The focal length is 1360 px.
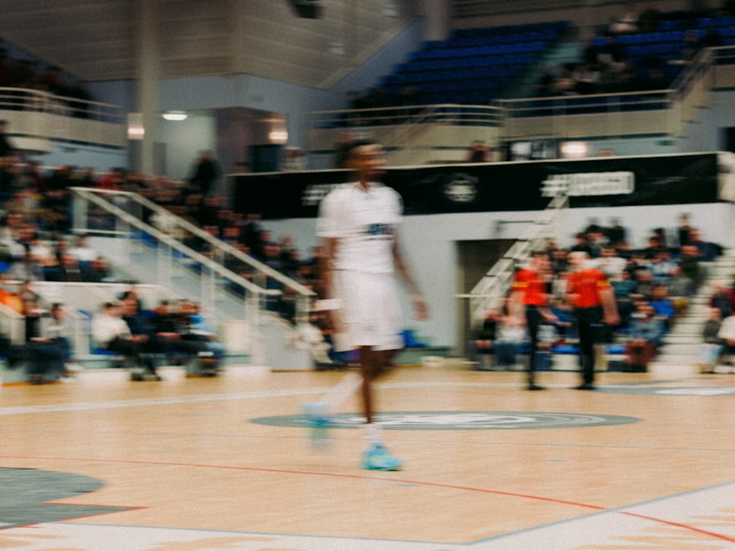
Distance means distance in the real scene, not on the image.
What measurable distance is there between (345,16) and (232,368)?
15114 mm

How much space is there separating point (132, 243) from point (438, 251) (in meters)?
7.37

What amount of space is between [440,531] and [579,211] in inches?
922

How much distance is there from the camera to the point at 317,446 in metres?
8.21

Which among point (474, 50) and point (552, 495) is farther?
point (474, 50)

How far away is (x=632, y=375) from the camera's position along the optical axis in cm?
2202

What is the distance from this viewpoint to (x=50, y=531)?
17.7ft

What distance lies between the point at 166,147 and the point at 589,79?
10188 millimetres

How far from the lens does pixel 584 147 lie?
99.4ft

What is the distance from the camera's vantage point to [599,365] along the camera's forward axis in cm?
2364

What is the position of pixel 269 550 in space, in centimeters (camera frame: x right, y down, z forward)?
(-35, 100, 494)

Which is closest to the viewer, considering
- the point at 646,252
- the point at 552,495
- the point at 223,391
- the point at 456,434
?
the point at 552,495

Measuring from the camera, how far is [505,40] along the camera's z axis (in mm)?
35829

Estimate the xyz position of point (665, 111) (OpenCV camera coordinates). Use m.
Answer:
(6.52, -3.57, 29.78)

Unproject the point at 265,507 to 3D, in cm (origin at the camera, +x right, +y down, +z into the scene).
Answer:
(-46, 105, 615)

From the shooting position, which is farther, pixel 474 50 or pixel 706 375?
pixel 474 50

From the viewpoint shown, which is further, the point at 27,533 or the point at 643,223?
the point at 643,223

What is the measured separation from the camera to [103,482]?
23.6 ft

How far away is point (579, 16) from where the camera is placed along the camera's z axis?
36683 millimetres

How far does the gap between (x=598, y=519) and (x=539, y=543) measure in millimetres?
677

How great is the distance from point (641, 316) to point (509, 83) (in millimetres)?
10655

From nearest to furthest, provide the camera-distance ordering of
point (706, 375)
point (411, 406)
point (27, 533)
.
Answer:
point (27, 533) < point (411, 406) < point (706, 375)

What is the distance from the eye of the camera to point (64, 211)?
2454cm
